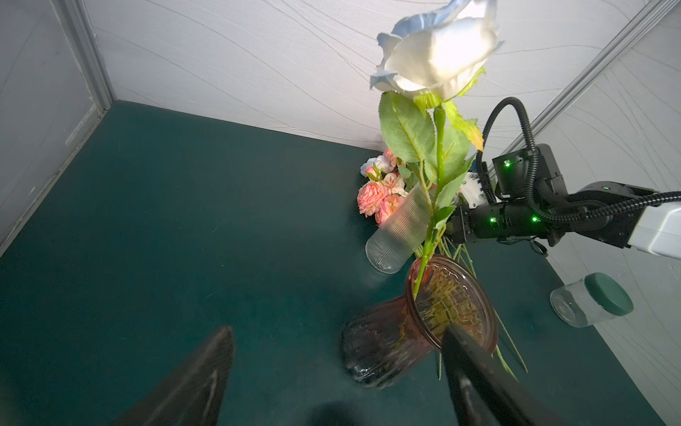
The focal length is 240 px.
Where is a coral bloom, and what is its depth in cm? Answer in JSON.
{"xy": [372, 192], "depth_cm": 51.4}
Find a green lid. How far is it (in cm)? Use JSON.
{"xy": [606, 291], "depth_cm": 49.4}
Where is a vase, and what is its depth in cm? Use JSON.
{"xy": [396, 332], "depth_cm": 26.6}
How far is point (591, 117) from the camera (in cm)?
66.4
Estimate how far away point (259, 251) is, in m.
0.43
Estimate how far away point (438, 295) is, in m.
0.26
